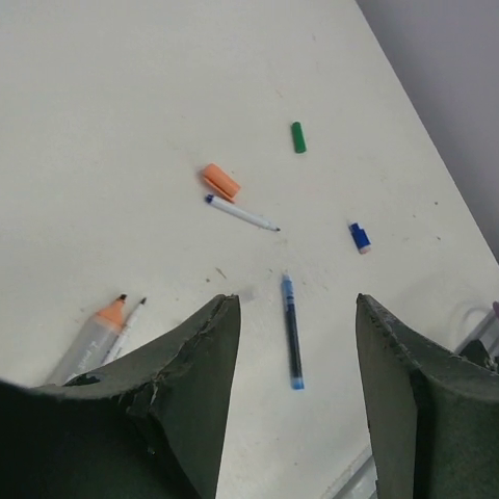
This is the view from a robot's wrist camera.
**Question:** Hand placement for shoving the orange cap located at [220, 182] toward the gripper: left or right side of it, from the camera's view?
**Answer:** Left.

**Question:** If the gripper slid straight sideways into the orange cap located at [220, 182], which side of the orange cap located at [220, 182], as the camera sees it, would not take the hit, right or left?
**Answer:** Left.

